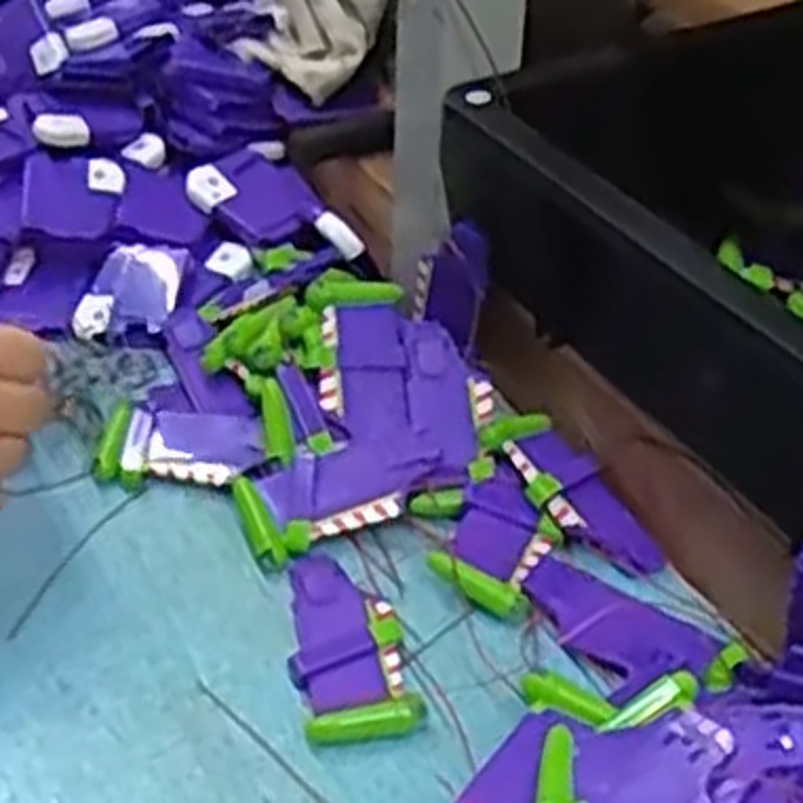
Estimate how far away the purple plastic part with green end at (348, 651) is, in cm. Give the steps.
Edges: (320, 554), (366, 742)
Actual span ≈ 7.5 cm
Apparent span = √((366 − 320)² + (742 − 554)²) = 194 px
Focal length ≈ 1340 px
Distance = focal length × actual span / apparent span = 1340 × 7.5 / 194 = 51.8 cm
